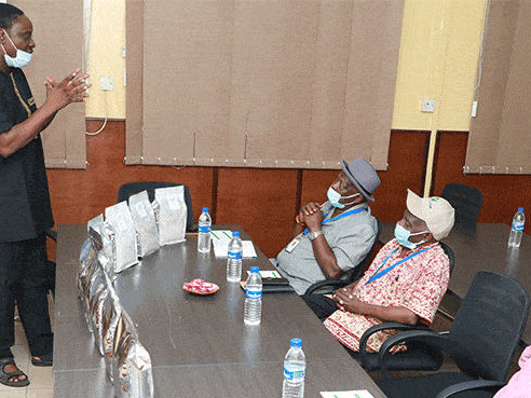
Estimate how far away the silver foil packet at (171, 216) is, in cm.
358.0
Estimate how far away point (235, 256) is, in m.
3.08
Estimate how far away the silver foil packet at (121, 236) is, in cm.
304.5
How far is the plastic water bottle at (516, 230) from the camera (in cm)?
424.2
